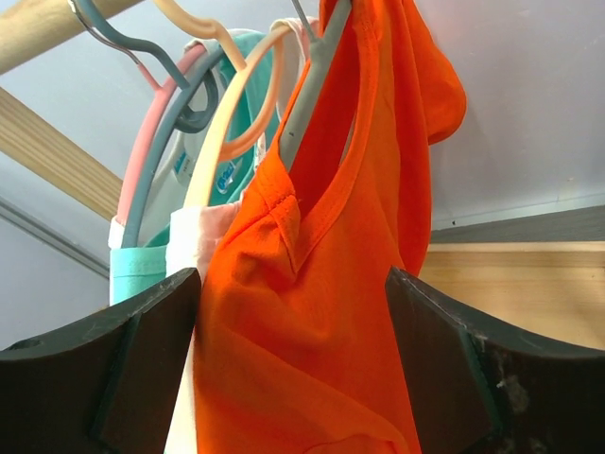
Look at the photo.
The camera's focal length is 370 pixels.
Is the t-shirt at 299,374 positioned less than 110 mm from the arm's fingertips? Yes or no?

Yes.

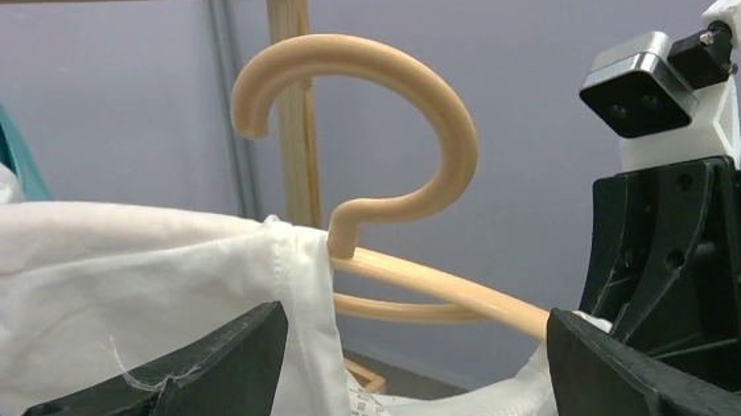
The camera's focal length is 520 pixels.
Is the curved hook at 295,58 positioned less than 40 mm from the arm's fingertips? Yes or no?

No.

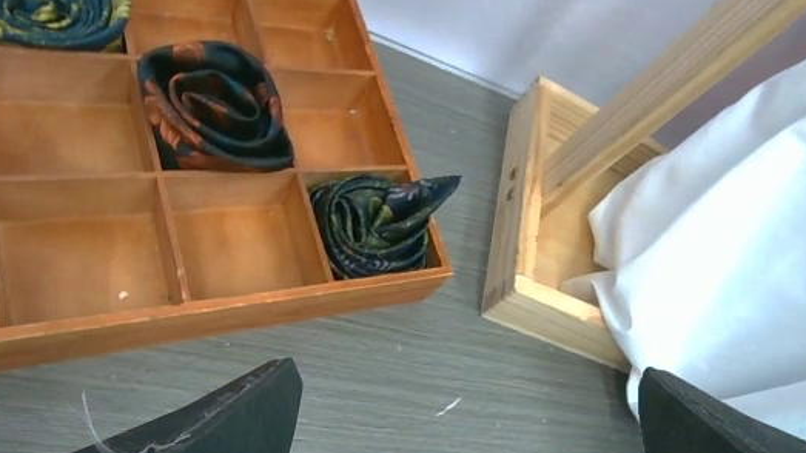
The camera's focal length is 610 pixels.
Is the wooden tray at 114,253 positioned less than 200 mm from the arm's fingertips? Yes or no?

No.

